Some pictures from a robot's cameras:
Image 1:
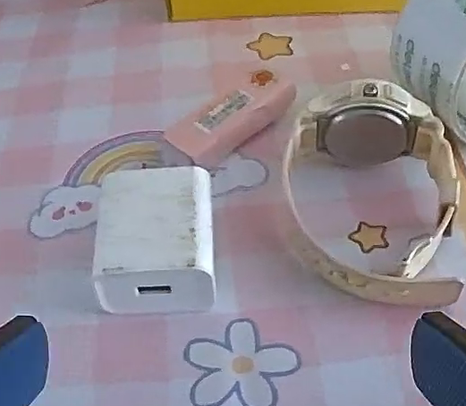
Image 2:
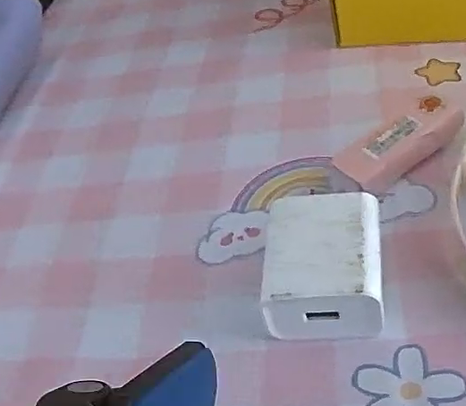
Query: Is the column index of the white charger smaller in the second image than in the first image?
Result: No.
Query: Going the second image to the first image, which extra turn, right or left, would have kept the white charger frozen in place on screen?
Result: Left.
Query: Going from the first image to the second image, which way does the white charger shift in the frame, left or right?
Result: Right.
